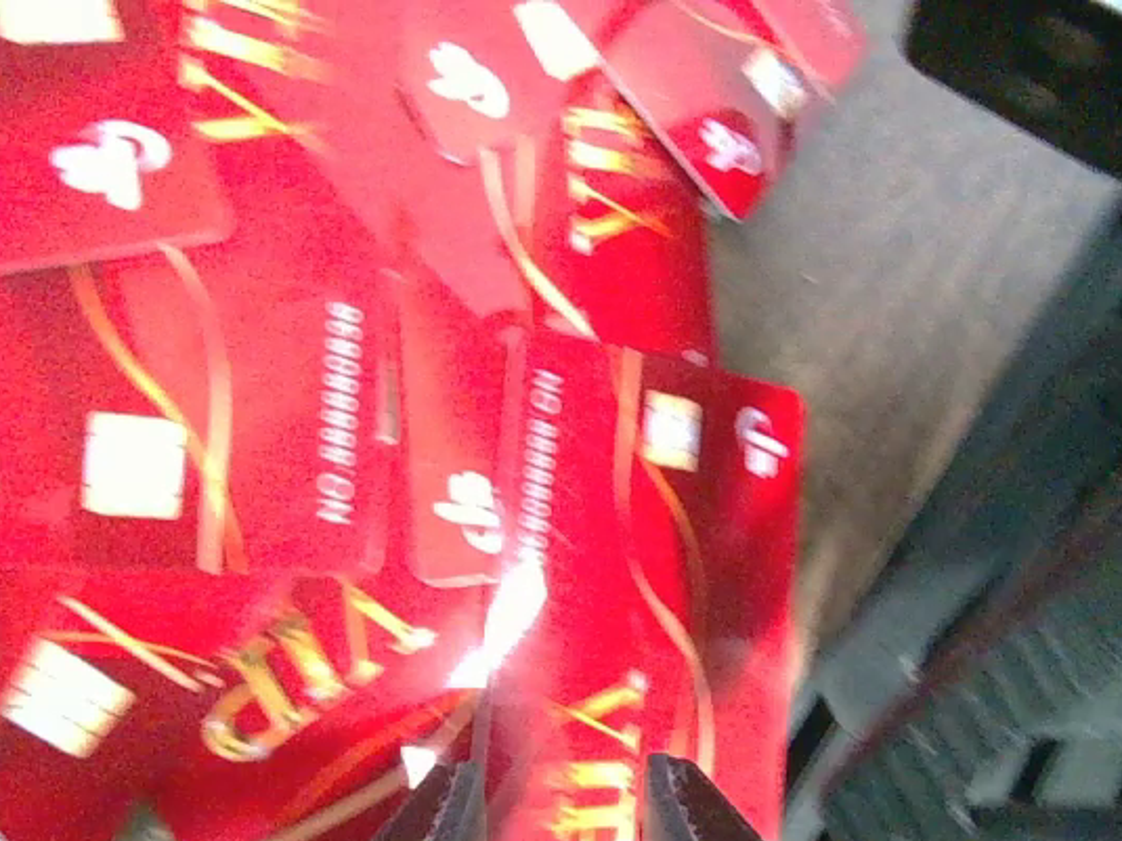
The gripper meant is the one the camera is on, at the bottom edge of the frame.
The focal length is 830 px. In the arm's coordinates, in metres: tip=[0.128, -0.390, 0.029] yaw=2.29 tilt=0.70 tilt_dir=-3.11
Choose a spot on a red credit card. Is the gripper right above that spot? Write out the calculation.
Red credit card: at (40, 147)
Going straight down, the gripper lands at: (497, 776)
Error right in the picture ≈ -0.056 m
Error up in the picture ≈ 0.073 m
Picture right, in the arm's axes = (cos(yaw), sin(yaw)) = (cos(2.29), sin(2.29)) = (-0.659, 0.752)
Picture up, in the arm's axes = (-sin(yaw), cos(yaw)) = (-0.752, -0.659)
Move = error right × picture right + error up × picture up = -0.056 × (-0.659, 0.752) + 0.073 × (-0.752, -0.659) = (-0.018, -0.090) m
Goal = tip + move = (0.128, -0.390) + (-0.018, -0.090) = (0.110, -0.480) m
Distance to move = √((-0.018)² + (-0.090)²) = 0.092 m
Lined up (within 0.02 m)? 0.092 ≥ 0.02, so no
